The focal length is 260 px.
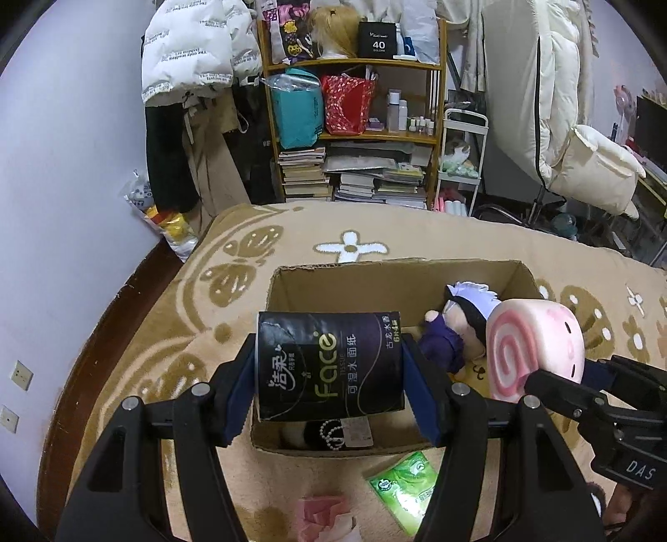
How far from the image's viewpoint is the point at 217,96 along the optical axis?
0.757 meters

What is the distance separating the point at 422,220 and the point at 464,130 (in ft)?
2.176

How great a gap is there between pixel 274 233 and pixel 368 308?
275mm

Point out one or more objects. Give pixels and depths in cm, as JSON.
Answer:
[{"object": "doll", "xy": [454, 329], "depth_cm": 20.6}, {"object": "red-pink spiral", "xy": [515, 355], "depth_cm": 11.4}, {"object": "open cardboard box", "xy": [291, 287], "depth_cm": 22.8}, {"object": "dark tissue pack", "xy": [329, 367], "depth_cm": 9.7}, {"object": "beige blanket", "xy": [234, 292], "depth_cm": 36.0}]

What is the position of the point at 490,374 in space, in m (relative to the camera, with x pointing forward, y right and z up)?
(0.131, 0.102, -0.065)

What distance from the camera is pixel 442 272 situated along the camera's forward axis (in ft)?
0.714

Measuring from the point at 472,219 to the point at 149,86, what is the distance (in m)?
0.905

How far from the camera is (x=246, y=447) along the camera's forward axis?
0.204 meters

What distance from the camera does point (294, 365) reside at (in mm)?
95

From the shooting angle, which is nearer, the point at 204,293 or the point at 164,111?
the point at 204,293

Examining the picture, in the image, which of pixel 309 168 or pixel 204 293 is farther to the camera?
pixel 309 168

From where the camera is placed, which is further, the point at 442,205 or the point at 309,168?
the point at 442,205

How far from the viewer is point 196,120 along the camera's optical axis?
0.738 m

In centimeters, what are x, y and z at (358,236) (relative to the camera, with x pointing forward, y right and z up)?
(43.0, 4.9, 6.0)

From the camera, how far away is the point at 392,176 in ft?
3.433

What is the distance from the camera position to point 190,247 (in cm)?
104.7

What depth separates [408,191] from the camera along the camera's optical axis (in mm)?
1097

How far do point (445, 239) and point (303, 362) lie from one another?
40.1 centimetres
